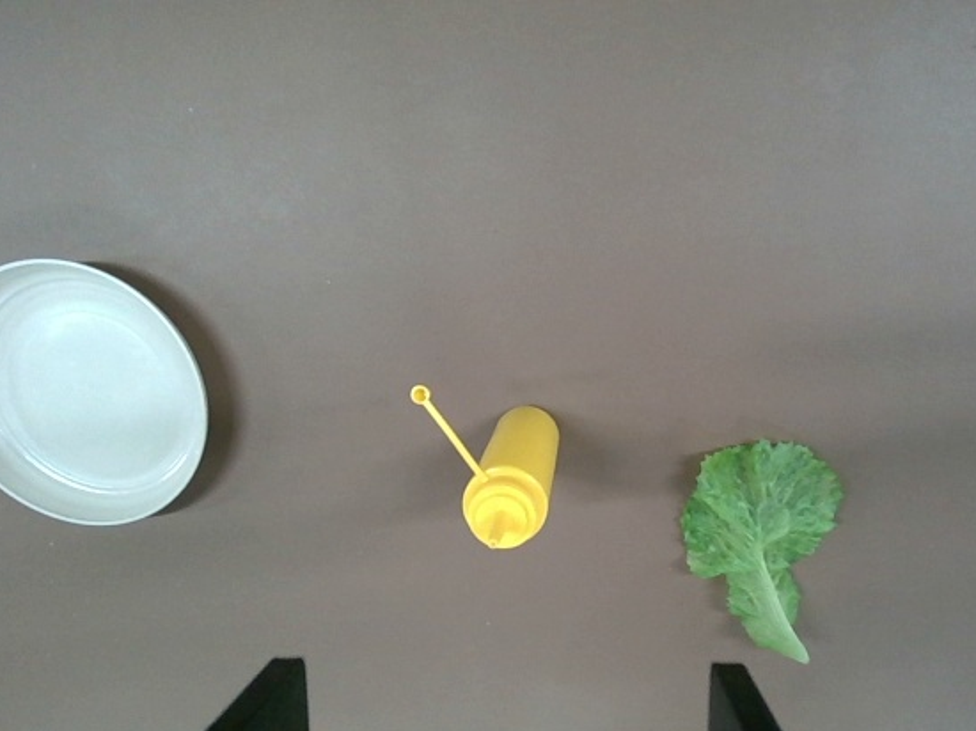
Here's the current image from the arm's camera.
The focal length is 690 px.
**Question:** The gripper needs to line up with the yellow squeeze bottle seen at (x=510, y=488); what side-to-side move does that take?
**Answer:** left: 14 mm

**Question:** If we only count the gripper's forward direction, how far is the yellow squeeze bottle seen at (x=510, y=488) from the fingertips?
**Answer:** approx. 203 mm

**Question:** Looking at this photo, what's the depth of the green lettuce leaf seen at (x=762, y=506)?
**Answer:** approx. 494 mm

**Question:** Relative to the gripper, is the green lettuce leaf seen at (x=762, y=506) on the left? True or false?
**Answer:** false

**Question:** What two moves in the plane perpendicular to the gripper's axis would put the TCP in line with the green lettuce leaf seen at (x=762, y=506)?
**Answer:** right: 159 mm, down: 34 mm

